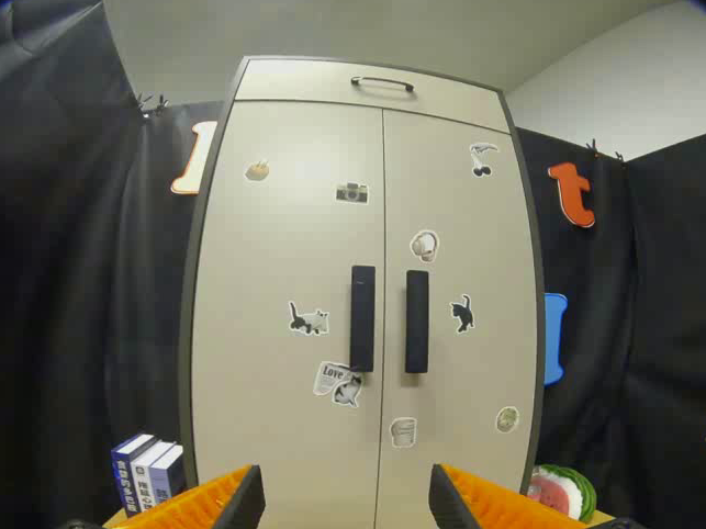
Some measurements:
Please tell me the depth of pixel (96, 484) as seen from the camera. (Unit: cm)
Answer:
about 56.1 cm
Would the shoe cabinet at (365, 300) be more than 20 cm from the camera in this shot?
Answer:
yes
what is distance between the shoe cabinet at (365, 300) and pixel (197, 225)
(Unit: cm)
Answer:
about 25.1 cm
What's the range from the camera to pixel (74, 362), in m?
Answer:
about 0.648 m
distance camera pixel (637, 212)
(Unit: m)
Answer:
about 0.839 m
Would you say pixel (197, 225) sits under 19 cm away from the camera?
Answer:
no
